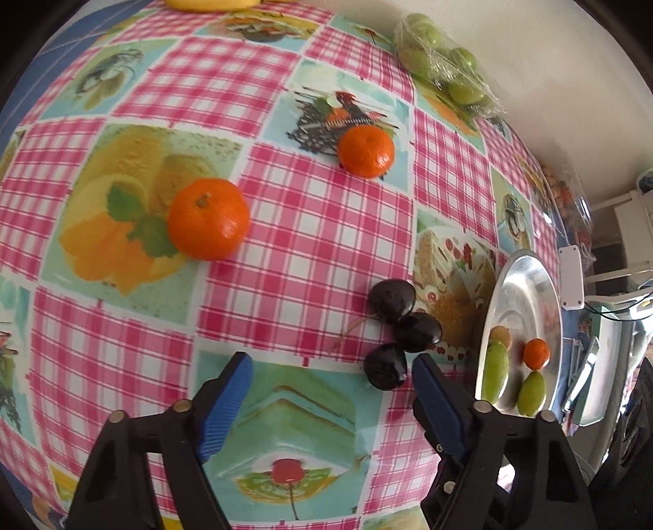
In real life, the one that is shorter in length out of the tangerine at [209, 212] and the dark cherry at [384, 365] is the dark cherry.
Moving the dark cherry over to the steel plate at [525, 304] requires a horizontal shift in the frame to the right.
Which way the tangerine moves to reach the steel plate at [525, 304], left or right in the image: right.
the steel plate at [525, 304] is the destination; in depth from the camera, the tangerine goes farther
